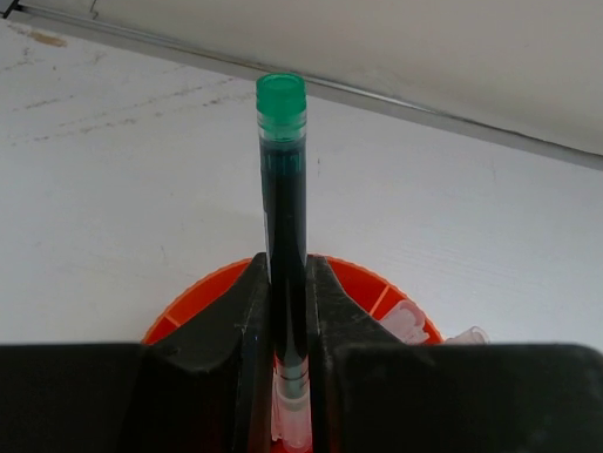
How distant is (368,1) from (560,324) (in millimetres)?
273

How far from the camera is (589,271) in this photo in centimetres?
34.8

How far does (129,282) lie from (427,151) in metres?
0.25

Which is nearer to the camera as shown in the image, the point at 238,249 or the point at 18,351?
the point at 18,351

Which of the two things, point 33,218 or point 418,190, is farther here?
point 418,190

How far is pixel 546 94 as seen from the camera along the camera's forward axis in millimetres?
372

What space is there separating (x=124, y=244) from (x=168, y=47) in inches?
7.35

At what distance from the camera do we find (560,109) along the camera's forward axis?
1.254 ft

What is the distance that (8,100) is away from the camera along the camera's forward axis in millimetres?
341

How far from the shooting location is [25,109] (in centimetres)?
34.0

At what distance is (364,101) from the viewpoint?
394 mm

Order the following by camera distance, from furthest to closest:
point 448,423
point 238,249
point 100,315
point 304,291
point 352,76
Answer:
point 352,76, point 238,249, point 100,315, point 304,291, point 448,423

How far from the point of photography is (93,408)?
0.03 m

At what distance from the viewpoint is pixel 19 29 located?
0.37m

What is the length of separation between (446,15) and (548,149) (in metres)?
0.17

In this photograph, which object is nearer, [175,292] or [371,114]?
[175,292]

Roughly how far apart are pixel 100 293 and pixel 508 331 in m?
0.27

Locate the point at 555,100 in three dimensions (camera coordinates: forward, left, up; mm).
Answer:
(375, -213, 106)

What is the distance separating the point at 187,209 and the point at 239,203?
3.7 cm

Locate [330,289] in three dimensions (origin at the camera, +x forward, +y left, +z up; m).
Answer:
(0.110, -0.007, -0.015)

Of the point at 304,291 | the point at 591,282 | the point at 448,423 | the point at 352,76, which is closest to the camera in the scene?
the point at 448,423

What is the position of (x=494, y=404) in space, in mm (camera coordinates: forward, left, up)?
(31, -13, -12)

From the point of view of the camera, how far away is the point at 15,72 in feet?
1.16
